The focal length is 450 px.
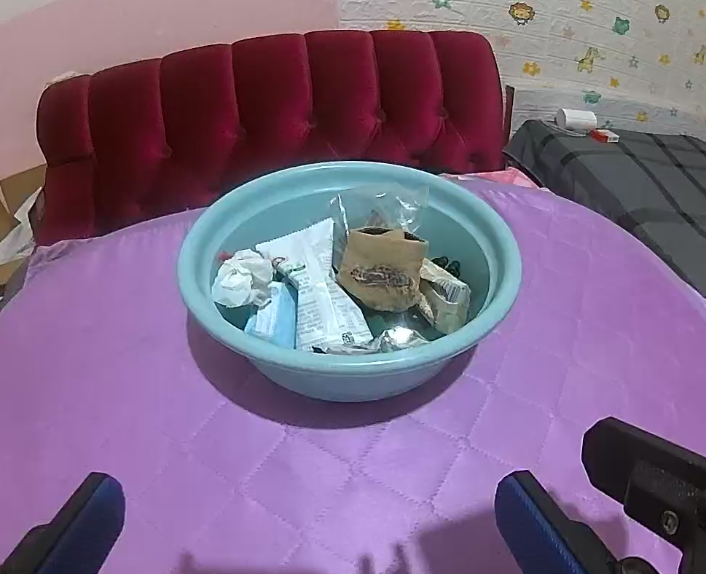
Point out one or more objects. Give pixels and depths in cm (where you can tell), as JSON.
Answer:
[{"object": "crumpled white wad", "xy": [240, 278], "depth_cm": 34.0}, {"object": "purple quilted cloth", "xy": [284, 499], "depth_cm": 28.1}, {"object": "grey plaid bed", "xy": [700, 215]}, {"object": "tan sock", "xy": [382, 274], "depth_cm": 35.7}, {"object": "white packet", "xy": [314, 288], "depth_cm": 35.7}, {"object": "light blue basin", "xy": [501, 258], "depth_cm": 34.1}]

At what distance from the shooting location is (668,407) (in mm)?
324

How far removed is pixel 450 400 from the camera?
0.346 meters

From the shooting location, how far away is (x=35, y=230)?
0.877 metres

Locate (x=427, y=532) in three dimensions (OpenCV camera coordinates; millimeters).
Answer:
(53, 161, 264)

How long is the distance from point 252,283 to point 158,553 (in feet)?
0.711

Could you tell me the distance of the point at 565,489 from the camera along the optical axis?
280 millimetres

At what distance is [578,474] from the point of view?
0.288m

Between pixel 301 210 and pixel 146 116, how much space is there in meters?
0.764

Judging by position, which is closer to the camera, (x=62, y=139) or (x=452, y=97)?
(x=62, y=139)

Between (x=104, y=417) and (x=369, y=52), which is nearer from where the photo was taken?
(x=104, y=417)

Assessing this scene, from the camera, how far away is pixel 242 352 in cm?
26.2

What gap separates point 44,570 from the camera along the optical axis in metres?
0.057

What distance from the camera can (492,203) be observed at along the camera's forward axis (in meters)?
0.567

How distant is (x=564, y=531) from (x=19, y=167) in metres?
1.488

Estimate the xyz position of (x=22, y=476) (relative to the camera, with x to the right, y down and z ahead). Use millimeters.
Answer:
(-269, 148, 267)

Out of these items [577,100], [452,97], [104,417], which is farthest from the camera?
[577,100]

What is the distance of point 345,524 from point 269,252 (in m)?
0.237
